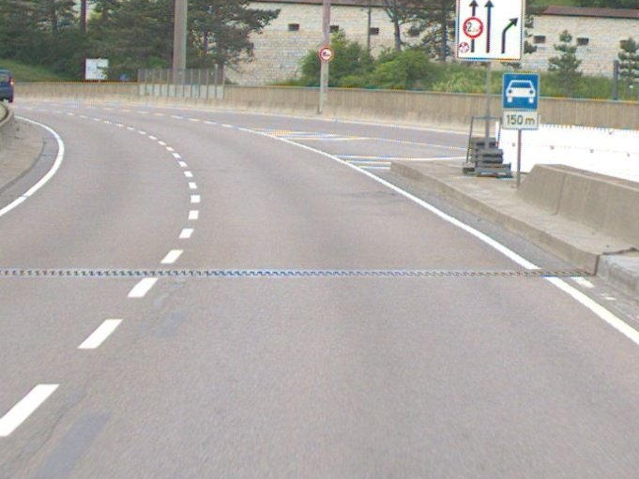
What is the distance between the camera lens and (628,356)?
20.8 m

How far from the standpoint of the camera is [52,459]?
14.5 m

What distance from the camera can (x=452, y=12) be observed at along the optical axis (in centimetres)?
5854

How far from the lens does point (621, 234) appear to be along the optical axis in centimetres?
3603

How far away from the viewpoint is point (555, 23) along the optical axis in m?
58.1

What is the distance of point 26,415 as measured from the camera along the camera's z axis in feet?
54.7

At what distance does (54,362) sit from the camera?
800 inches

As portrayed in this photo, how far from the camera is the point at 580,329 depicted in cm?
2368
